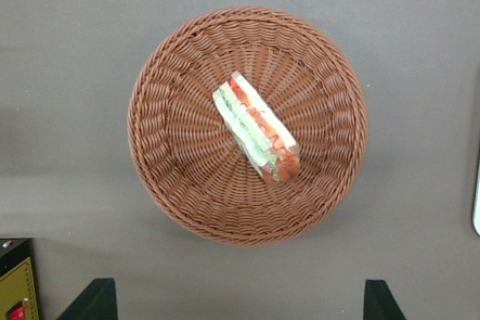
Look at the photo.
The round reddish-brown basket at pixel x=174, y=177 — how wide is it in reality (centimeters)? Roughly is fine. 29 centimeters
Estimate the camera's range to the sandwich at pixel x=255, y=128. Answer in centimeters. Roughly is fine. 46 centimeters
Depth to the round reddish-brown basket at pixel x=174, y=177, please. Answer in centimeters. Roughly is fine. 56 centimeters
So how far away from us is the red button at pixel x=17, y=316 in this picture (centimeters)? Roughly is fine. 54 centimeters
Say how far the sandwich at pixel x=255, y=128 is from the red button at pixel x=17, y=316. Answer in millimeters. 402 millimeters
